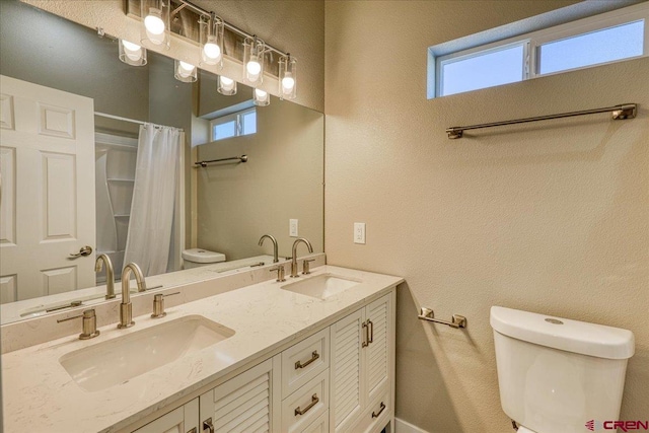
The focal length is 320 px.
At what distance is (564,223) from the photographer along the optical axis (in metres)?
1.32

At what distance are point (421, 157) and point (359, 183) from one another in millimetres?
391

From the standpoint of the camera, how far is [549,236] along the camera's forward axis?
1355mm

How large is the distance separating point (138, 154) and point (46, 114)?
0.30 meters

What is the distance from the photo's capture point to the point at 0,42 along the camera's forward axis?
37.5 inches

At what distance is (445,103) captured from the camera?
62.2 inches

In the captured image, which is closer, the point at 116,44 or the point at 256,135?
the point at 116,44

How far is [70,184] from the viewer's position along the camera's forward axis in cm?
111

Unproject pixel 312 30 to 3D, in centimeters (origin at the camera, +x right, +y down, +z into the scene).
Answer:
(-7, -113, 195)

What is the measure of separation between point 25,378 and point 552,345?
1.62 meters

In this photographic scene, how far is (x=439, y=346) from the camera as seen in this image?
164 cm

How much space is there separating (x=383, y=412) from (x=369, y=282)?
67 centimetres

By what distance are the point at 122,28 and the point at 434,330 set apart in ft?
6.19

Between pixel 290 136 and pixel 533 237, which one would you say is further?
pixel 290 136

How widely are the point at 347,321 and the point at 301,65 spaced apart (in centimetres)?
146

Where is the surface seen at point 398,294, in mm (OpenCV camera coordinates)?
(405, 431, 1761)

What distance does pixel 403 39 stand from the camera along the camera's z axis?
170 centimetres

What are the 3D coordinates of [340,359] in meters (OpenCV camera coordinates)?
(0.06, 0.59, 1.31)

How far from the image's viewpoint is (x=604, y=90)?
4.03 feet

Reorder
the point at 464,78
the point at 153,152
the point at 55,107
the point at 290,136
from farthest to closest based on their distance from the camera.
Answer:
1. the point at 290,136
2. the point at 464,78
3. the point at 153,152
4. the point at 55,107

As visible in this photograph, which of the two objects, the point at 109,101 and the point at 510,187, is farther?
the point at 510,187

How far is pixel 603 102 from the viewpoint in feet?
4.04

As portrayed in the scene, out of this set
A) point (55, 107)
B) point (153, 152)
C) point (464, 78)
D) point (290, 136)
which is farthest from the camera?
point (290, 136)
